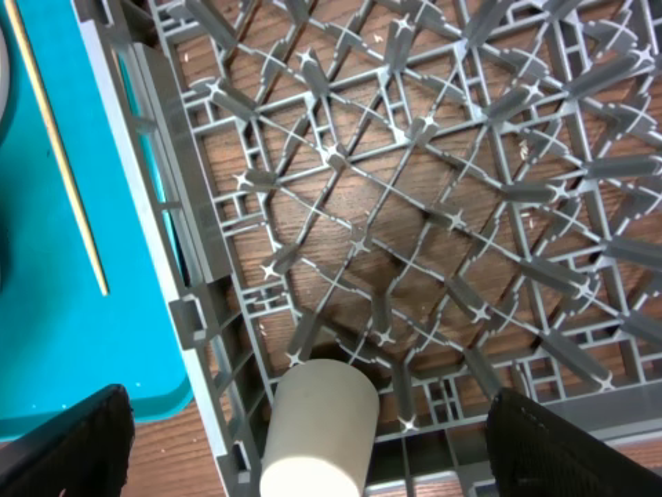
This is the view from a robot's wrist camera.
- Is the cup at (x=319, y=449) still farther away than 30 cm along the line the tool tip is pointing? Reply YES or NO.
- NO.
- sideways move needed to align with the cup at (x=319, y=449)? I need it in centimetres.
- Should be 0.6 cm right.
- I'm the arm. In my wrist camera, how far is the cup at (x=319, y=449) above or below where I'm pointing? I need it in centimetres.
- About 13.4 cm down.
